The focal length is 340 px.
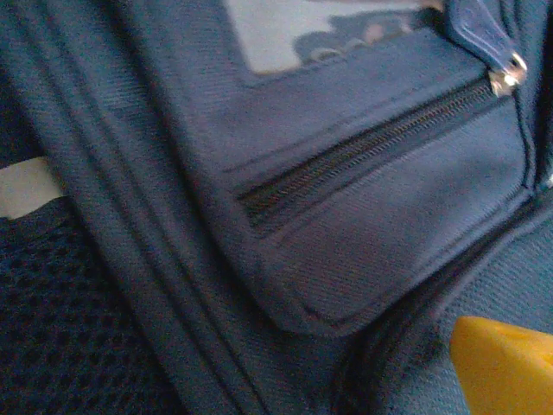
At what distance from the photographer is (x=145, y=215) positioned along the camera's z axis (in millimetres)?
88

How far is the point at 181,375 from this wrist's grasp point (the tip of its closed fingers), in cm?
2.9

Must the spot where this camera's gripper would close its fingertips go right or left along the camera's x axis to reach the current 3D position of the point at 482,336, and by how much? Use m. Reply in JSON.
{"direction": "right", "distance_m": 0.049}

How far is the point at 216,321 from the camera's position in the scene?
0.298ft

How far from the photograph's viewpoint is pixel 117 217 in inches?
3.44

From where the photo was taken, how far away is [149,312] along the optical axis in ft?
0.29

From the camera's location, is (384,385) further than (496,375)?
Yes

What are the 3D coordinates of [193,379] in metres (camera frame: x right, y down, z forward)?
(-0.022, 0.046, 0.092)

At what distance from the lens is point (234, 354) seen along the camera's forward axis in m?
0.09

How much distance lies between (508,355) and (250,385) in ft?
0.20

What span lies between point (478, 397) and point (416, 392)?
0.069 ft

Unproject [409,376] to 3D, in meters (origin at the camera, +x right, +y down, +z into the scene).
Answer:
(0.040, 0.050, 0.101)

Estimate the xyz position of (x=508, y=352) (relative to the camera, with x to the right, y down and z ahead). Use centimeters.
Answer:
(5.1, 3.1, 7.3)

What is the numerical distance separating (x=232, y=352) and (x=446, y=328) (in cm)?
6.6

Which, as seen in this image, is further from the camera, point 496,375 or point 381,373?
point 381,373

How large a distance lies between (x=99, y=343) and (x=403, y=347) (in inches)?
3.32

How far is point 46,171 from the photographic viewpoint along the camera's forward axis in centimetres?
8.9

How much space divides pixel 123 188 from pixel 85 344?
39 mm

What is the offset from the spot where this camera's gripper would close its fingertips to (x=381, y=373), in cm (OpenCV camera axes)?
(3.0, 1.4, 0.6)

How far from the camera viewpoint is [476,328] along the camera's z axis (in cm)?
8.4

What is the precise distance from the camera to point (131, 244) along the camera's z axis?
8.8 cm

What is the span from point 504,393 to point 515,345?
11 mm

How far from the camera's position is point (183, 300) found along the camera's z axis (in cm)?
9.0
